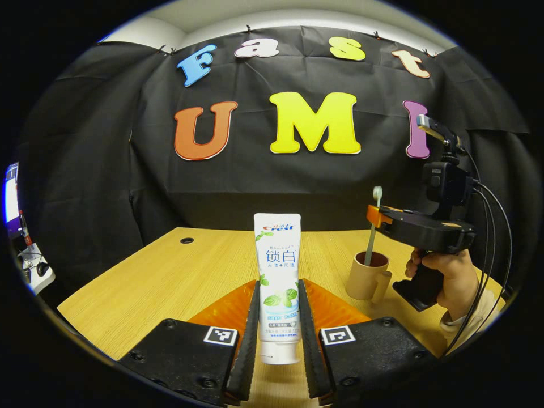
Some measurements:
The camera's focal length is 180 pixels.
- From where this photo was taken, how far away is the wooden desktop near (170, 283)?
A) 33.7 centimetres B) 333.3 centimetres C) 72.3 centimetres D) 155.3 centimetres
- A
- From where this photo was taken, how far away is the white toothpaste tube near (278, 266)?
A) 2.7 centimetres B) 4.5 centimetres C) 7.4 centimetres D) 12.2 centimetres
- D
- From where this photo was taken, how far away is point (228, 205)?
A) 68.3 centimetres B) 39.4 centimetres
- A
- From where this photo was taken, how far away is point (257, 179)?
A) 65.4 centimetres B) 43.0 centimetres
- A
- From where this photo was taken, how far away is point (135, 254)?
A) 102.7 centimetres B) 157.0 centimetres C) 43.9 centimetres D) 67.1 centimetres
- C
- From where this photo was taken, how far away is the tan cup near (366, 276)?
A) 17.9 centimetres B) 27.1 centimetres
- B
